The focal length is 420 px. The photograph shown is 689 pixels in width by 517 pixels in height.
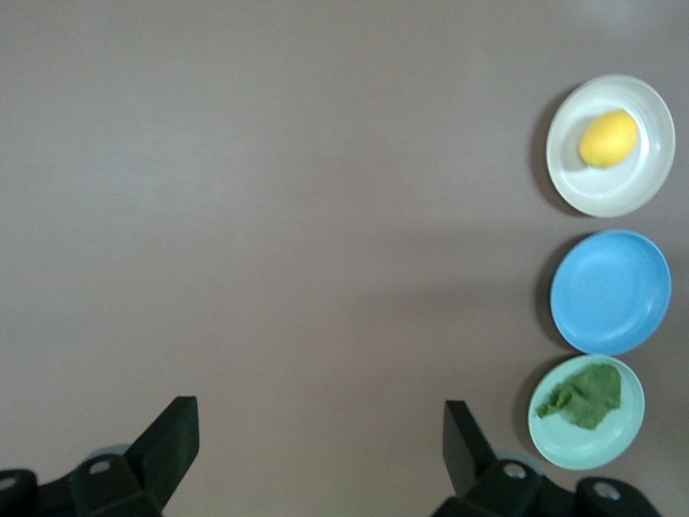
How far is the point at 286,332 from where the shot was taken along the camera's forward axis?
2.053 feet

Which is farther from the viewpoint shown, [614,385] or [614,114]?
[614,385]

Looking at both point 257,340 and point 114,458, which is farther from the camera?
point 257,340

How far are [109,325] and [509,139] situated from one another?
645 mm

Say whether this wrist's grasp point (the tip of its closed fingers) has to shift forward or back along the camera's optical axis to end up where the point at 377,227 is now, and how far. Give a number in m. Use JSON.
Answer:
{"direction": "forward", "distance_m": 0.449}

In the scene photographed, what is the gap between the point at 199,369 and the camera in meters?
0.623

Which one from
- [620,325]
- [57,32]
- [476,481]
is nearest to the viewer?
[476,481]

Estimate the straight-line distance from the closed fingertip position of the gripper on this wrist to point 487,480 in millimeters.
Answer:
77

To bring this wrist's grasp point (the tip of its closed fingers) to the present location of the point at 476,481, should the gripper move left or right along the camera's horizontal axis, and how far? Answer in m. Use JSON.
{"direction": "right", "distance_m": 0.044}

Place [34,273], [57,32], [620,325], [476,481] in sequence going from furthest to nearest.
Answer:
[620,325]
[34,273]
[57,32]
[476,481]

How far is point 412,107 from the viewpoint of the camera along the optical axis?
1.942ft

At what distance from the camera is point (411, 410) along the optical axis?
2.179 ft

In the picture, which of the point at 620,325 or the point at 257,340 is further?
the point at 620,325

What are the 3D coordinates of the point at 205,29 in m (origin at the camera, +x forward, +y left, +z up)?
(0.551, 0.190, 0.311)

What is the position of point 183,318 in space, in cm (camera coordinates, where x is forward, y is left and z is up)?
(60.9, 24.0, -8.1)

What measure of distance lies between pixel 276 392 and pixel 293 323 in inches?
4.43

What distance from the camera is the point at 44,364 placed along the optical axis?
60.0 cm

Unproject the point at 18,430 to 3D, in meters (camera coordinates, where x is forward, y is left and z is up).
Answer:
(0.612, 0.486, -0.247)

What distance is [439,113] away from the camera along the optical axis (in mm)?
597

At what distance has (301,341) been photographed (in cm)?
63.0

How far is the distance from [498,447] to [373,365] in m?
0.262

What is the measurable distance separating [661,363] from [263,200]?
2.301ft

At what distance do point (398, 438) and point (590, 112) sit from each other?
57.7 cm

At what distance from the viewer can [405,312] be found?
0.638 metres

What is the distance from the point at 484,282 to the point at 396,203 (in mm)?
186

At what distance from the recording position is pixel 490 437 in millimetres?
685

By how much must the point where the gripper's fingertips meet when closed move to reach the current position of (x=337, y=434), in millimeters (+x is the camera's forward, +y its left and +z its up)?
(495, 6, -209)
